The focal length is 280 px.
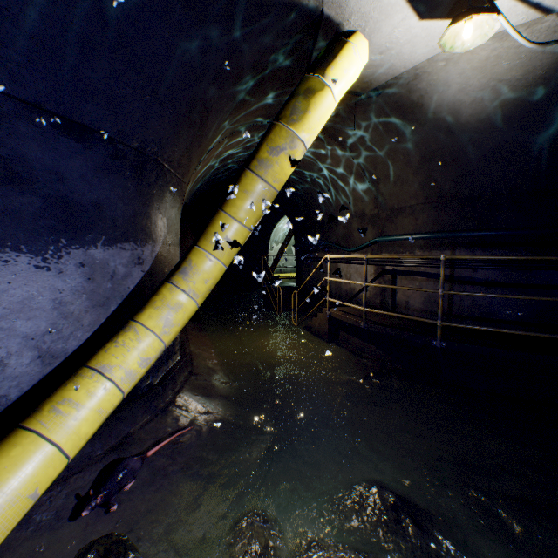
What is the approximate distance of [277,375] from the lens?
518 cm

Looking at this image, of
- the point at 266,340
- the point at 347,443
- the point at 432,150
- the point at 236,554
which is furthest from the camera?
the point at 266,340

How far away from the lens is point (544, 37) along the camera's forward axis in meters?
3.22

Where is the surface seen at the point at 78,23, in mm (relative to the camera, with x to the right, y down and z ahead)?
(-1391, -1765, 1931)

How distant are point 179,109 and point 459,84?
12.6ft

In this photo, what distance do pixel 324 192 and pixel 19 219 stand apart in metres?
7.16

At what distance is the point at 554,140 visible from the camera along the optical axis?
3.98 meters

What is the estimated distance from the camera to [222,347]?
20.3 feet

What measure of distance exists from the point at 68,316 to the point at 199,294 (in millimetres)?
1037

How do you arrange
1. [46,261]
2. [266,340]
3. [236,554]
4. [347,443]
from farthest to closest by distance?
[266,340] > [347,443] > [46,261] > [236,554]

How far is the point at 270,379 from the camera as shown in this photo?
471 cm

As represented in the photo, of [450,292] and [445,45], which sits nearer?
[445,45]

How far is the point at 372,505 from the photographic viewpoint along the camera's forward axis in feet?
7.19

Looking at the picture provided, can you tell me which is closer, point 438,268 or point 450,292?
point 450,292

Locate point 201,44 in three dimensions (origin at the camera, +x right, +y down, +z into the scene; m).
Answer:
(-0.75, -2.28, 2.72)

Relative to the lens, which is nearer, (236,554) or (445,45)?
(236,554)

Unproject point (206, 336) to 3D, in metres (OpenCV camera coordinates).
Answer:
(-1.75, 1.39, 6.70)

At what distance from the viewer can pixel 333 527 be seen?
213cm

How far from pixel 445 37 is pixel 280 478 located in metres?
4.56

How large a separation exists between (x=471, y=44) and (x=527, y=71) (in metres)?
1.62

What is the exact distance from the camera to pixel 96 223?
7.94 ft

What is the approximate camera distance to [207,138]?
163 inches

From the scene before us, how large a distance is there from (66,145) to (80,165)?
156mm
